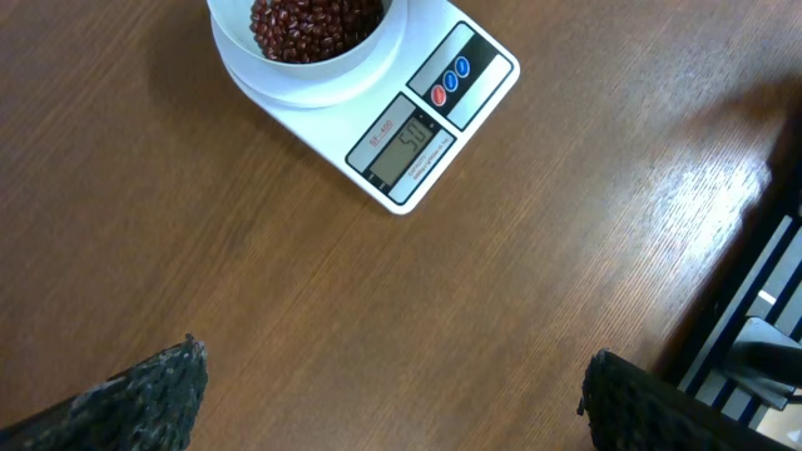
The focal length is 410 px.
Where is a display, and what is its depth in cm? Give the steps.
Location: (414, 137)
Endpoints: (380, 177), (423, 125)
Span in the image = sqrt((423 - 380)**2 + (177 - 125)**2) = 67 px
Real span ~ 5.1 cm
Distance = focal length * real span / span in the image = 410 * 5.1 / 67 = 31.2 cm
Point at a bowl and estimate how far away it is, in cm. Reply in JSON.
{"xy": [316, 69], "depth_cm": 24.9}
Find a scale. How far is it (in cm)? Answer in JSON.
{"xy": [389, 118], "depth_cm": 30.3}
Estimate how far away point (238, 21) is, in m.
0.268
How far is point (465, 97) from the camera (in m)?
0.309
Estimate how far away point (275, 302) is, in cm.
31.0
